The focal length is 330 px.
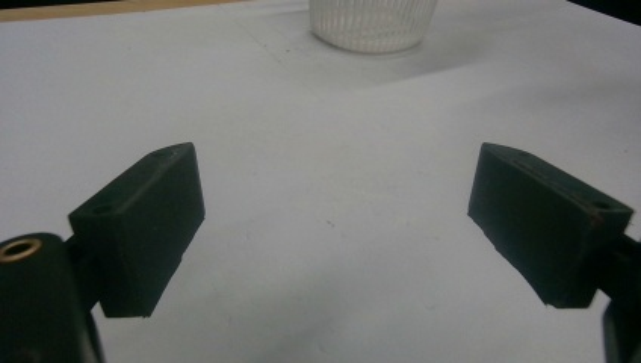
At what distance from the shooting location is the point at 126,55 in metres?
0.271

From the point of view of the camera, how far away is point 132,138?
0.202 metres

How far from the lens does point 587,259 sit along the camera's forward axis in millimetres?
66

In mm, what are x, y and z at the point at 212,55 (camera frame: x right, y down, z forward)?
(-95, -111, 286)

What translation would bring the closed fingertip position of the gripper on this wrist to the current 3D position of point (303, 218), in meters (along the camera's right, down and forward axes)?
(-0.014, 0.024, 0.065)

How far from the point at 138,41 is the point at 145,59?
36 millimetres

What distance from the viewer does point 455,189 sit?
0.656 feet

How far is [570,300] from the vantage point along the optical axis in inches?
2.74

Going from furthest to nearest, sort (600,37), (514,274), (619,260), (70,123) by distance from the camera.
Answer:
1. (600,37)
2. (70,123)
3. (514,274)
4. (619,260)

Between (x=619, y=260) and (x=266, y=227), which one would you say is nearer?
(x=619, y=260)

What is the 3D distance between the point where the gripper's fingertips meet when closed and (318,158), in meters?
0.100

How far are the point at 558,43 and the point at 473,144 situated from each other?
0.940ft

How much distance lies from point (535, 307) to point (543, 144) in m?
0.143

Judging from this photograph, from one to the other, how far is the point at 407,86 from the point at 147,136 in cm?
20.6

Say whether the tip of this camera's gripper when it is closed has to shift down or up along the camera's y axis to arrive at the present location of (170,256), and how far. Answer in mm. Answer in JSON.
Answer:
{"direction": "down", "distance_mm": 23}

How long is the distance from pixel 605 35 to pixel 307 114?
0.471 metres

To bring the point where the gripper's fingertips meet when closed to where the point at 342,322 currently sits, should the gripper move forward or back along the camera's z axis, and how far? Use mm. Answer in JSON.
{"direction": "forward", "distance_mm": 30}

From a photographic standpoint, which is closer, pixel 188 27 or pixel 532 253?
pixel 532 253

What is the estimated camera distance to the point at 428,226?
0.178 m

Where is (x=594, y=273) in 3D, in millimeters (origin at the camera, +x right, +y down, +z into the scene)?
(56, 19, 67)

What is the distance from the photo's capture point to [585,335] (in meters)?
0.144

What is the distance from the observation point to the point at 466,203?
0.631 ft

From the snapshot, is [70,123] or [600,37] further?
[600,37]

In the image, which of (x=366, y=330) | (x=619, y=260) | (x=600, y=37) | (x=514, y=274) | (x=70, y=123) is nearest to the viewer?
(x=619, y=260)

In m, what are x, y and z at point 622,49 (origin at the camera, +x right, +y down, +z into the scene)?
(0.380, -0.167, 0.412)

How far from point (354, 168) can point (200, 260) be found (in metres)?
0.103

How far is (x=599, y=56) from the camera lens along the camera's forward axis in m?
0.383
